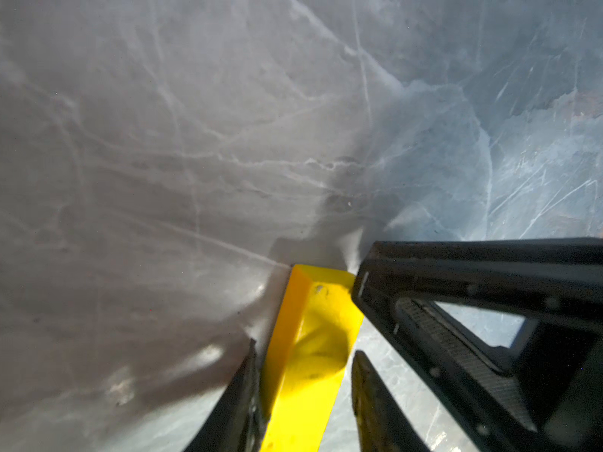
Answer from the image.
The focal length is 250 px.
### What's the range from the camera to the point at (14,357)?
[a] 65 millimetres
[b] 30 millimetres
[a]

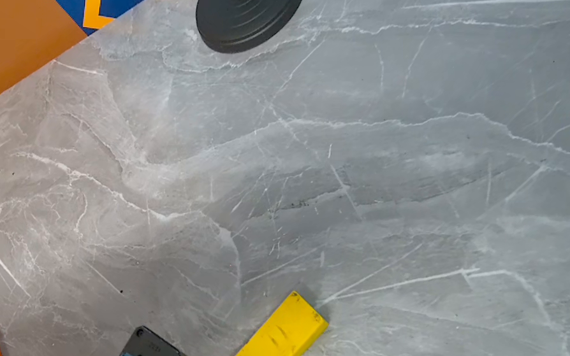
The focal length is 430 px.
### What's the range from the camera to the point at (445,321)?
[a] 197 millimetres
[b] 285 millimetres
[b]

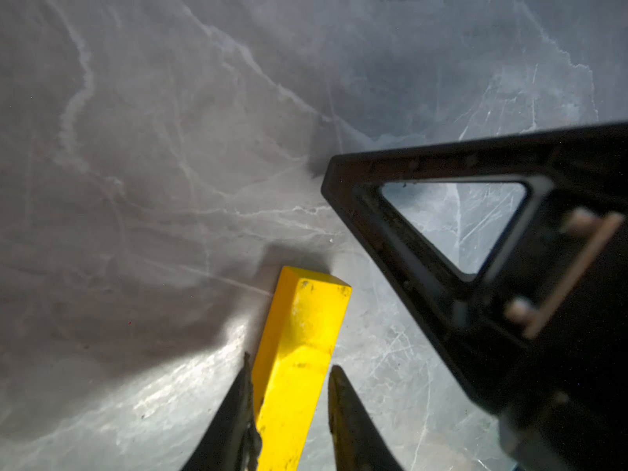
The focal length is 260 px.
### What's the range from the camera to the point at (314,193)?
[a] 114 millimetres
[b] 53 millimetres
[a]

